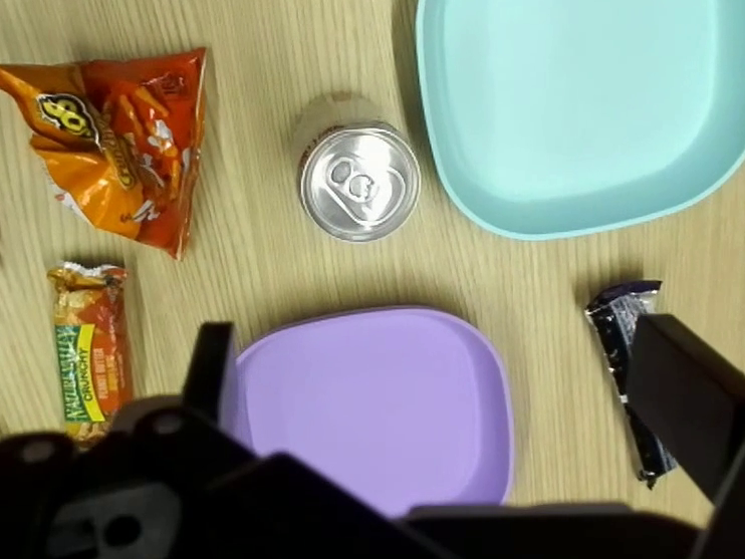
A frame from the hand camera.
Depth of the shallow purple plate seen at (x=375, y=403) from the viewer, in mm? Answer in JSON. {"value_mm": 486}
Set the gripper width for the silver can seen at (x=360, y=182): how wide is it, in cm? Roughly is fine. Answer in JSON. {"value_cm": 5}
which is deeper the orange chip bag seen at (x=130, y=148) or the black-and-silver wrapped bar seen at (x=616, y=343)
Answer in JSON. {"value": "black-and-silver wrapped bar"}
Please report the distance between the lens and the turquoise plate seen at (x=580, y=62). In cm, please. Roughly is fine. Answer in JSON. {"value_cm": 42}
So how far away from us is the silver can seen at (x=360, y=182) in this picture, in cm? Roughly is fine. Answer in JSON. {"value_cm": 33}
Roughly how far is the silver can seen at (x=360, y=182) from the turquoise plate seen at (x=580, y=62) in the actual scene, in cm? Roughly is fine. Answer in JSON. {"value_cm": 18}
